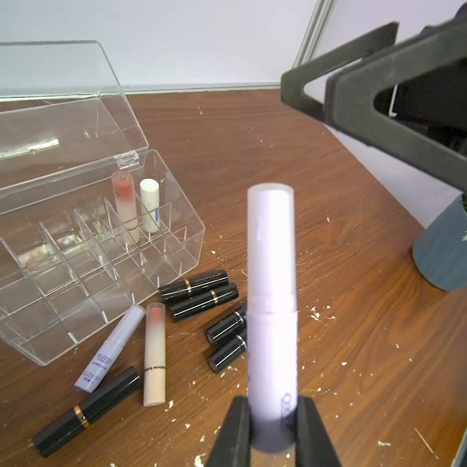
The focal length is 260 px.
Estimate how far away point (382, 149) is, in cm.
10.0
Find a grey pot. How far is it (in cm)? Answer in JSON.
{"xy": [454, 263], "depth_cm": 42.3}
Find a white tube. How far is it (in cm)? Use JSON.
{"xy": [273, 307], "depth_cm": 8.4}
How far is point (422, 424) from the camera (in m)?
0.333
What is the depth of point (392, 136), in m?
0.097
